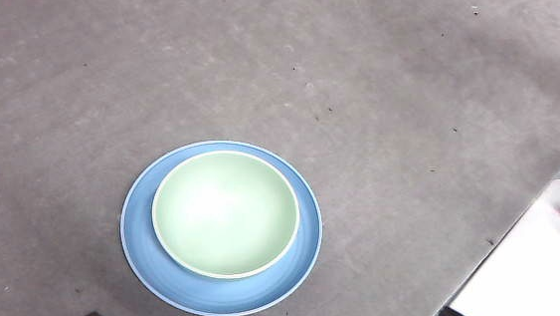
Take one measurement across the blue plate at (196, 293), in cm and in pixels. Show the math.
Actual size ≈ 20.1 cm
Opposite edges: (120, 228), (321, 228)
Size in pixels = 321 - 120 = 201 px
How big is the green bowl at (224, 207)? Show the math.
Actual size ≈ 14.3 cm
Opposite edges: (152, 214), (298, 214)
Size in pixels = 298 - 152 = 146 px
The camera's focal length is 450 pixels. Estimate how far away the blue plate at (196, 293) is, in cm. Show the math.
Distance from the camera = focal length · actual size / size in pixels = 450 · 20.1 / 201 = 45.0 cm
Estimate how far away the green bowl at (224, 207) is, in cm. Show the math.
Distance from the camera = focal length · actual size / size in pixels = 450 · 14.3 / 146 = 44.1 cm
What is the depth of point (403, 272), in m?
0.479
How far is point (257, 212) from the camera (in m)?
0.473
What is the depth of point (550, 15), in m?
0.750
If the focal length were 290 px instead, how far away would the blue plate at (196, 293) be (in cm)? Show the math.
Distance from the camera = focal length · actual size / size in pixels = 290 · 20.1 / 201 = 29.0 cm
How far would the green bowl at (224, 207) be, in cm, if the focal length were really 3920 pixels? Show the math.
Distance from the camera = focal length · actual size / size in pixels = 3920 · 14.3 / 146 = 383.9 cm
